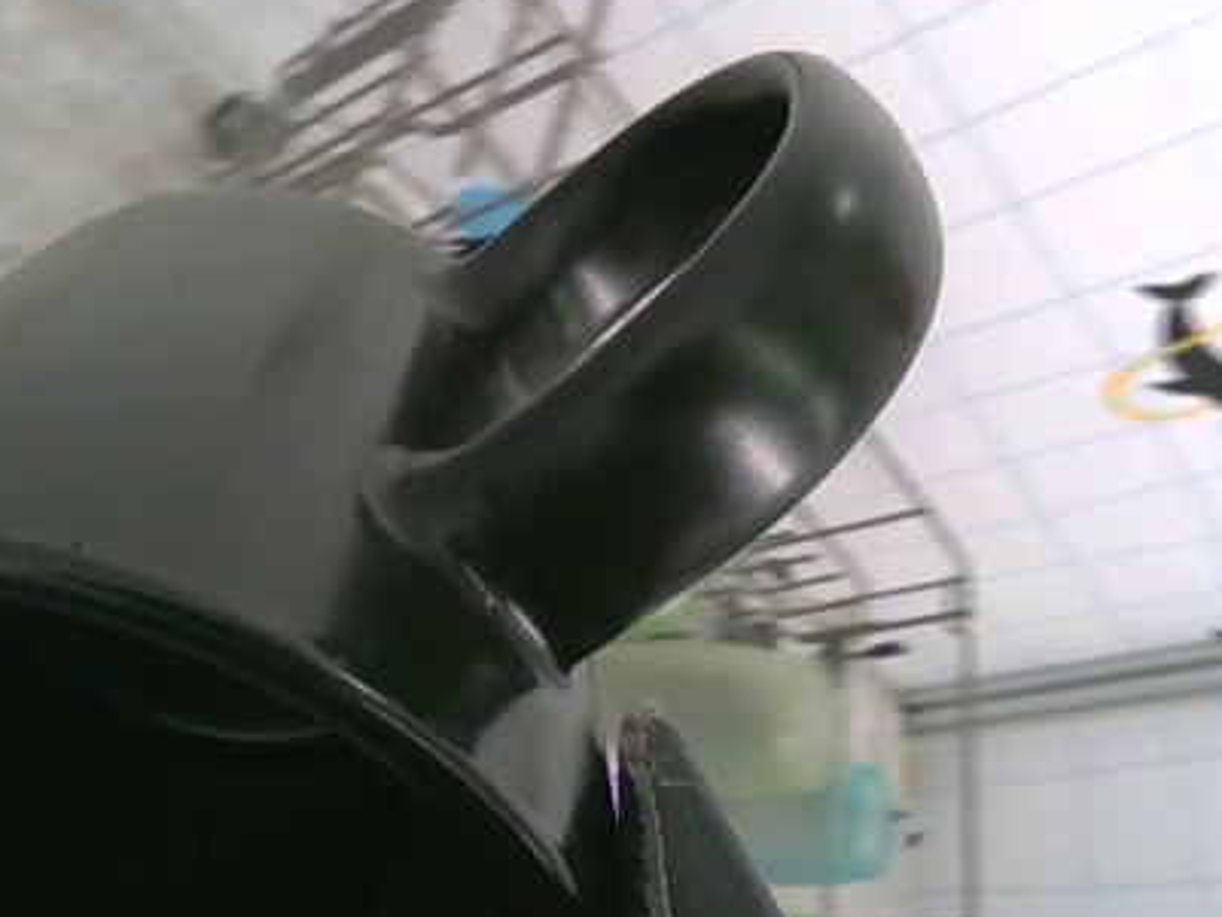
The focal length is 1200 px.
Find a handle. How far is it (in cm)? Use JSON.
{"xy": [690, 327], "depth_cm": 7.5}
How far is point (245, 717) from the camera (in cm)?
14.8
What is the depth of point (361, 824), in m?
0.141
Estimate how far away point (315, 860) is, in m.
0.137
